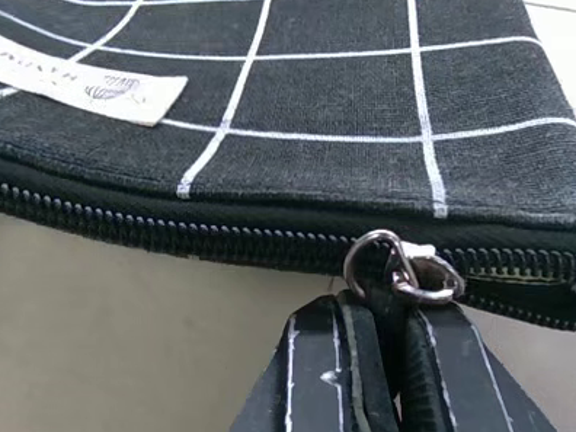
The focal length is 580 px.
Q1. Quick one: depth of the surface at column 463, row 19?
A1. The camera is 14 centimeters from the surface at column 463, row 19.

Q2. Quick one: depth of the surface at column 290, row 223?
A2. The camera is 9 centimeters from the surface at column 290, row 223.

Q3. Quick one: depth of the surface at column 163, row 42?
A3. The camera is 15 centimeters from the surface at column 163, row 42.

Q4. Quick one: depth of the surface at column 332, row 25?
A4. The camera is 15 centimeters from the surface at column 332, row 25.

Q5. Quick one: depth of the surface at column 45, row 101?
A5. The camera is 12 centimeters from the surface at column 45, row 101.

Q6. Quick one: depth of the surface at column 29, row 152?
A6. The camera is 10 centimeters from the surface at column 29, row 152.

